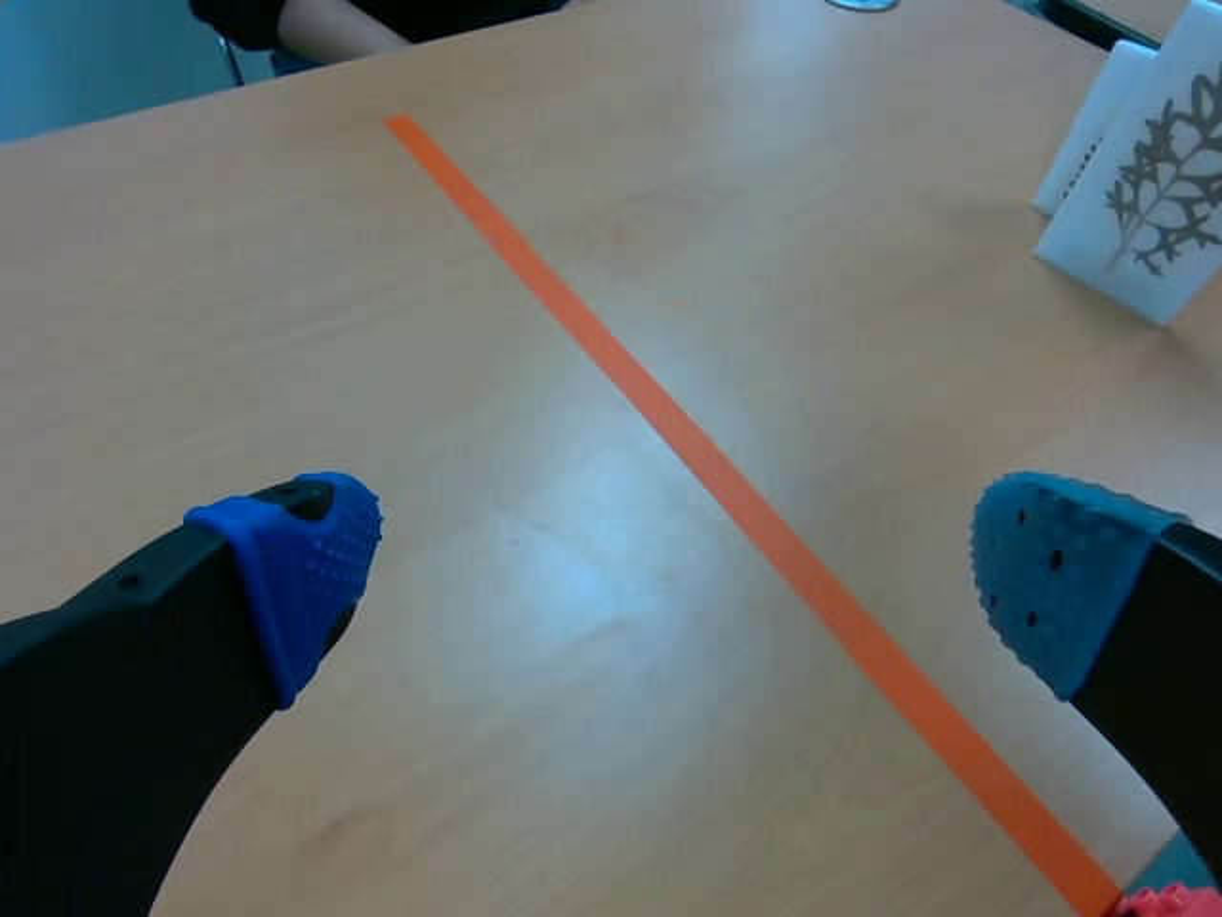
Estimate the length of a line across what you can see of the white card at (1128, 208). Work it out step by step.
Physical size ≈ 15.1 cm
Endpoints: (1128, 42), (1128, 306)
Size in pixels = 306 - 42 = 264 px
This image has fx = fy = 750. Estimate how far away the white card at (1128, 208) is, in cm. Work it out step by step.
Depth = focal length · physical size / size in pixels = 750 · 15.1 / 264 = 42.9 cm
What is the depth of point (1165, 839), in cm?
27.7
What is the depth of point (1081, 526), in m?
0.087
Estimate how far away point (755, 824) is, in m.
0.273
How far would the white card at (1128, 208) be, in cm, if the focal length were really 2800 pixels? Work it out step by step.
Depth = focal length · physical size / size in pixels = 2800 · 15.1 / 264 = 160.2 cm
